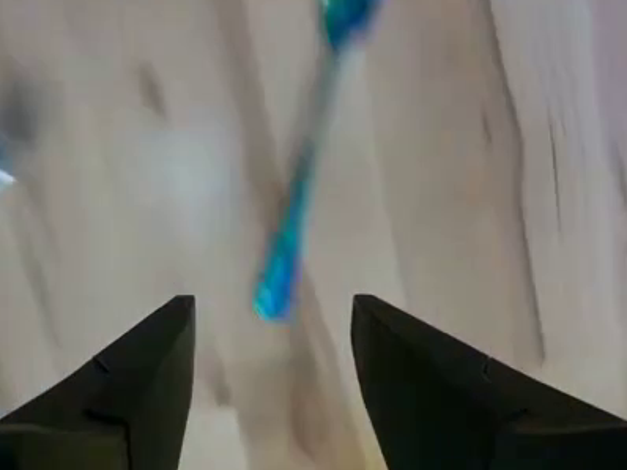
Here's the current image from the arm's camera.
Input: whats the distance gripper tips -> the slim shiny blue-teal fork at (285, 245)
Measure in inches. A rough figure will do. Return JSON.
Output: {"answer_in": 5}
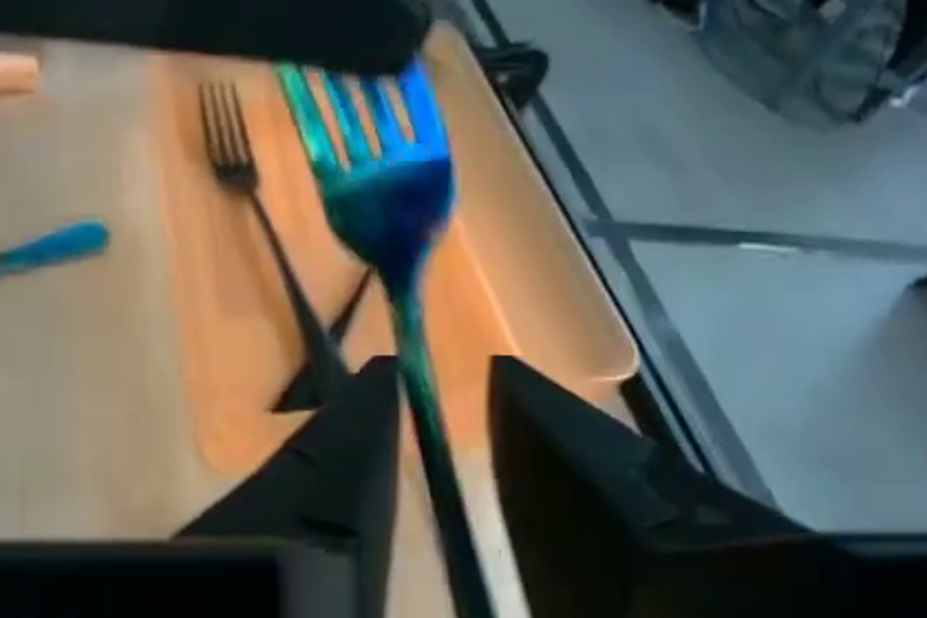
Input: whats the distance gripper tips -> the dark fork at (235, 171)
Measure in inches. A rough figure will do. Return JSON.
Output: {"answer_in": 12}
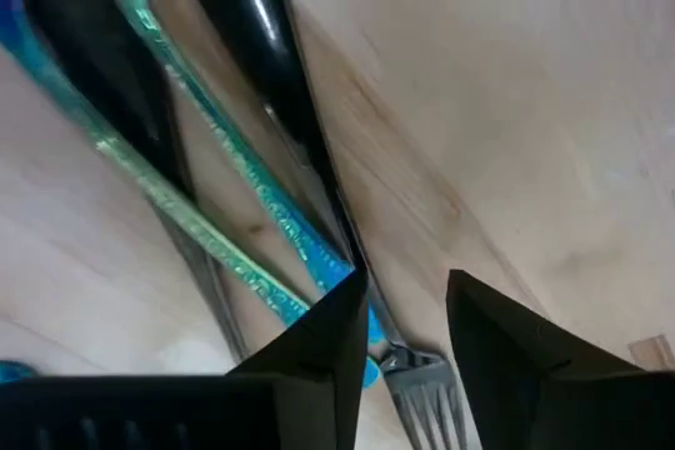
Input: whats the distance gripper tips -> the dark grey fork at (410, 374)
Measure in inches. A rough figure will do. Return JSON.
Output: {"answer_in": 2}
